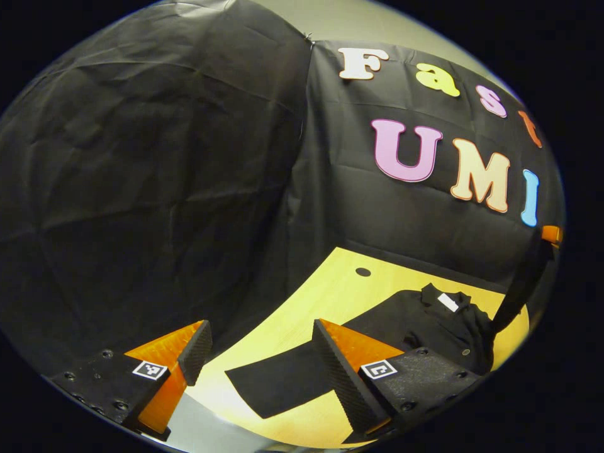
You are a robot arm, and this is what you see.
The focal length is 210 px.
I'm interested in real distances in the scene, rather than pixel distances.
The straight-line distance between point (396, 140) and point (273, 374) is 96 cm.
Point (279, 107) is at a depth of 63 cm.
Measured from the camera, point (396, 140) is 73 cm away.
